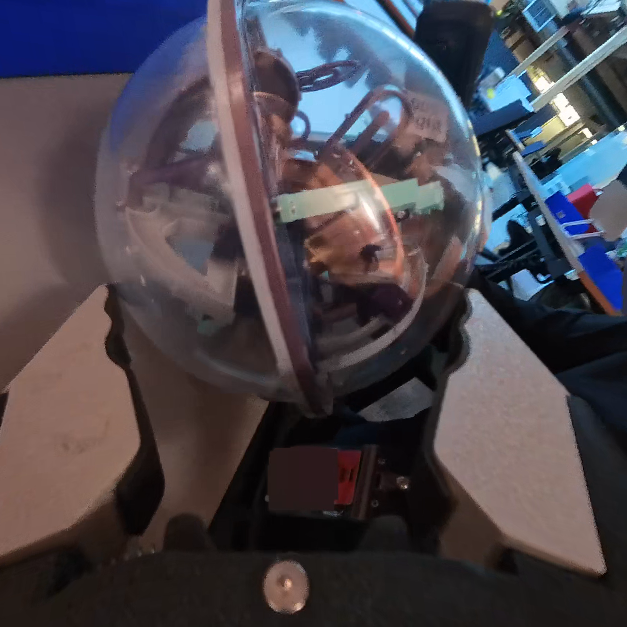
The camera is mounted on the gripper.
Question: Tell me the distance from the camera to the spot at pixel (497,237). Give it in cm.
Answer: 468.2 cm.

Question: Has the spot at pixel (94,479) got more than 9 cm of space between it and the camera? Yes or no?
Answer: No.

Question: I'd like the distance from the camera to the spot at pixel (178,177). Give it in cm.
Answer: 10.2 cm.

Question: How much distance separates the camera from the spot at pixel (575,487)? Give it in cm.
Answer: 6.8 cm.

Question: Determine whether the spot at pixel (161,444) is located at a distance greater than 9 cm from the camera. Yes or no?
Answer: Yes.

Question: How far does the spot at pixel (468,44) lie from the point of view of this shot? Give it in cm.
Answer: 24.4 cm.

